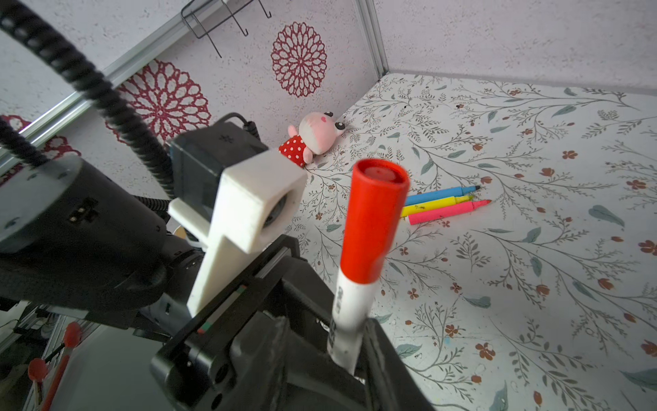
Query: What size is the red cap at (359, 254) along its longest edge?
Result: 3.9 cm
Query: Estimate the red cap at (359, 254)'s real width, not how big it looks in the image.
Result: 1.5 cm
Query: Which of the blue plastic marker pen at (457, 191) and the red cap at (359, 254) is at the front, depth-wise?
Result: The red cap
Query: Not the pixel distance, the real one: how far is the red cap at (359, 254) from the blue plastic marker pen at (457, 191)?
Result: 35.5 cm
